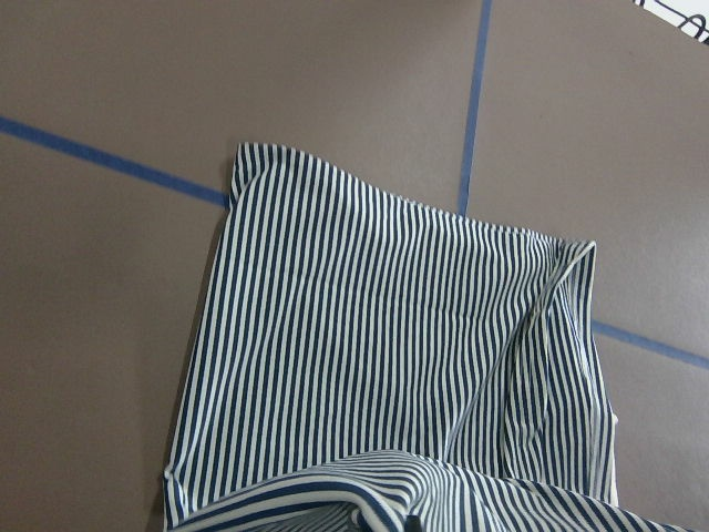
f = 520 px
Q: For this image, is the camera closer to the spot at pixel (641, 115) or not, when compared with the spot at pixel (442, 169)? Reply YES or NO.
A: NO
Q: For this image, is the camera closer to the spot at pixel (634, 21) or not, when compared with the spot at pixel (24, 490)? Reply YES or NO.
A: NO
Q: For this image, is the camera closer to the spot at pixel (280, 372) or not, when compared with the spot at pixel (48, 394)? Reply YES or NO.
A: NO
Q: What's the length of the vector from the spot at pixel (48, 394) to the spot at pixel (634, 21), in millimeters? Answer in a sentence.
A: I'd say 681mm.
